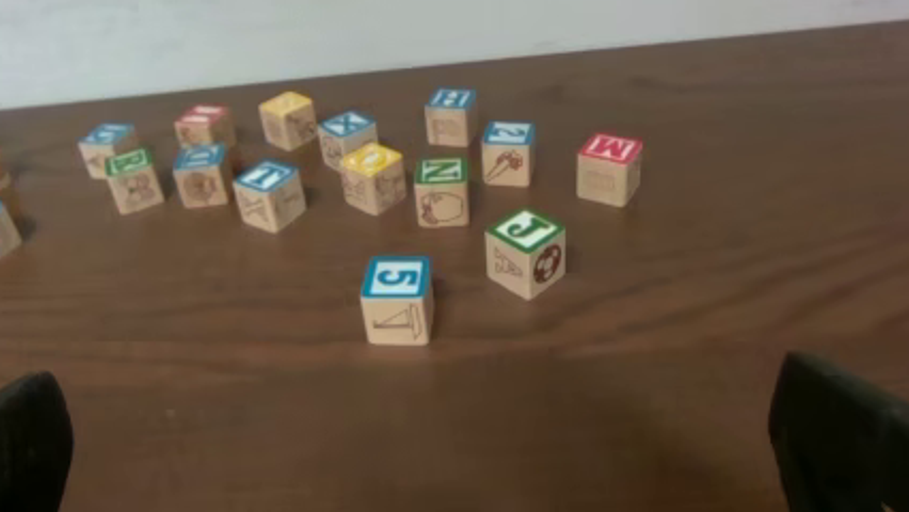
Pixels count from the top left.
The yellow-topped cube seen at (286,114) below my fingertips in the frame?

no

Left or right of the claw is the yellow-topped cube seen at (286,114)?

left

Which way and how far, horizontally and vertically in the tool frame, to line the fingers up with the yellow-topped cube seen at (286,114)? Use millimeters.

left 88 mm, then down 95 mm

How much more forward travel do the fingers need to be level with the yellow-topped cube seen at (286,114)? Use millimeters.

399 mm

